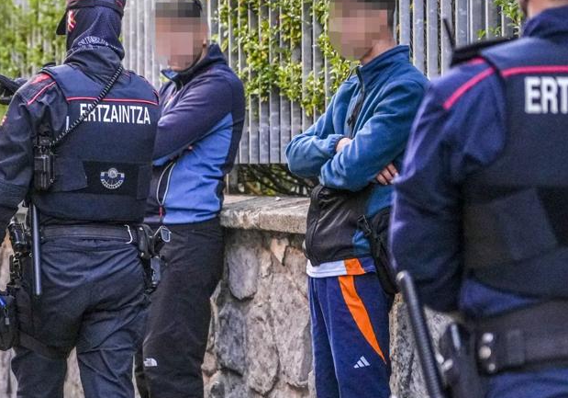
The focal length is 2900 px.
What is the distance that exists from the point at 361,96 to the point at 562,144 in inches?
189

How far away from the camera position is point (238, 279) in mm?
13051

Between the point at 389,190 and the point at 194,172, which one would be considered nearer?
the point at 389,190

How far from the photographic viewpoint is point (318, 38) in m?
12.9

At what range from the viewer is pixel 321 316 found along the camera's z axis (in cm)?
1081

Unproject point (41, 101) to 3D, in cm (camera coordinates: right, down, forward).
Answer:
(-88, -35, 1053)

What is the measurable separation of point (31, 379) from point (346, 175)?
5.33 ft

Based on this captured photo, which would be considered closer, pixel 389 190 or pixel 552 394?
pixel 552 394

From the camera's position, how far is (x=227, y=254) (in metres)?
13.2

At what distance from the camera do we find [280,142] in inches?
534

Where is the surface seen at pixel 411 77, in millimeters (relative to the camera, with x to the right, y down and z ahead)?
(446, -424, 10177)

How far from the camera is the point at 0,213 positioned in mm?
10669

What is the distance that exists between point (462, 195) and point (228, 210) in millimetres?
6978

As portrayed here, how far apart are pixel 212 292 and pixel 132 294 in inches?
80.4

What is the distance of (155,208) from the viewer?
12.6 metres

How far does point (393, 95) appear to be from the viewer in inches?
400

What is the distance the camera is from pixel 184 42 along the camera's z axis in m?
12.7

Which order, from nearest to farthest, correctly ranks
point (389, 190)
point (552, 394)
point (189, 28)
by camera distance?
point (552, 394) → point (389, 190) → point (189, 28)

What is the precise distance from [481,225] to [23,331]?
5.08m

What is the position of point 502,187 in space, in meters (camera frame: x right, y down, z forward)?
(0.44, -0.02, 5.91)

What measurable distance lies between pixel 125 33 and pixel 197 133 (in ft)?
14.1

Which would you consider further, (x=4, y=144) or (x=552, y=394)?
(x=4, y=144)

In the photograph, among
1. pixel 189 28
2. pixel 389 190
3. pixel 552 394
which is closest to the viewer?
pixel 552 394
